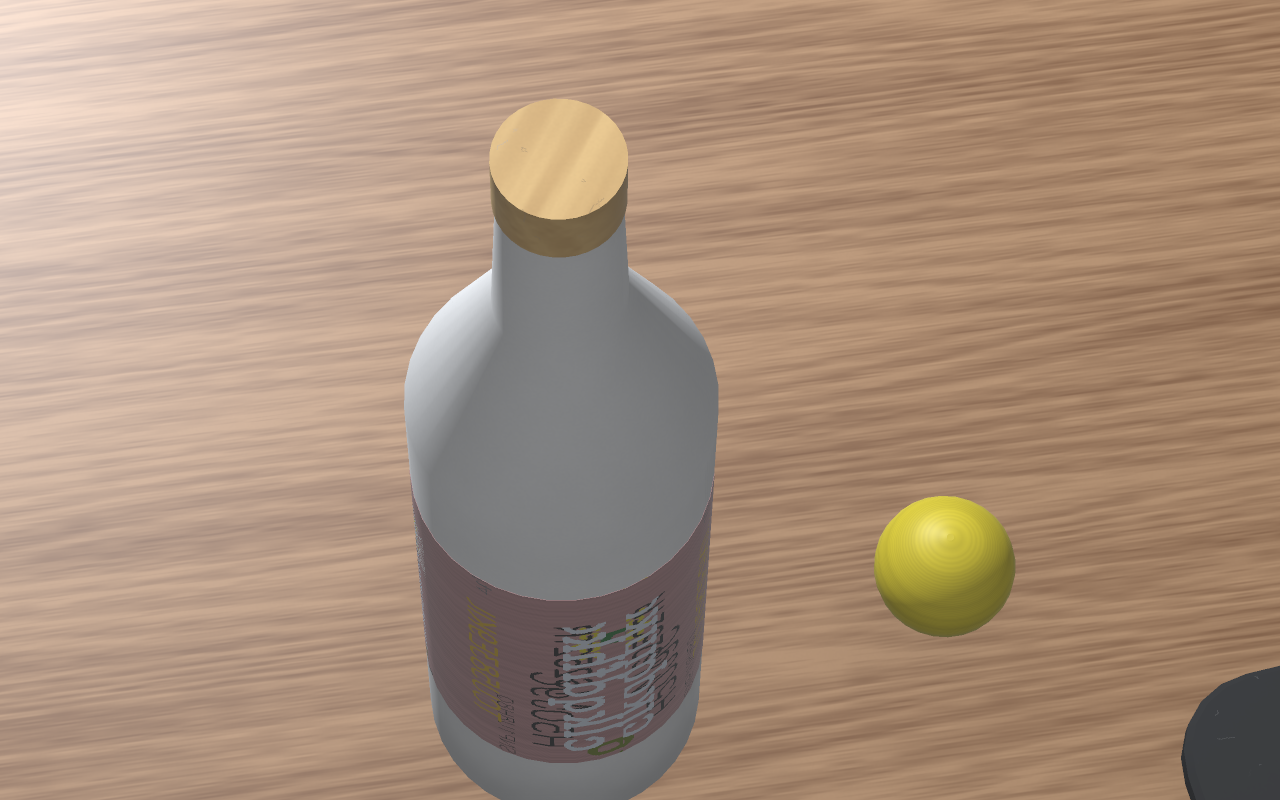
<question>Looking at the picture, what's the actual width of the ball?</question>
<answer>0.039m.</answer>
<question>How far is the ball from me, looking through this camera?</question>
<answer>1.102m.</answer>
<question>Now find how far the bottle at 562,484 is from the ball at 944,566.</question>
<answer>0.201m.</answer>
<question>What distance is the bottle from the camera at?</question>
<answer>0.931m.</answer>
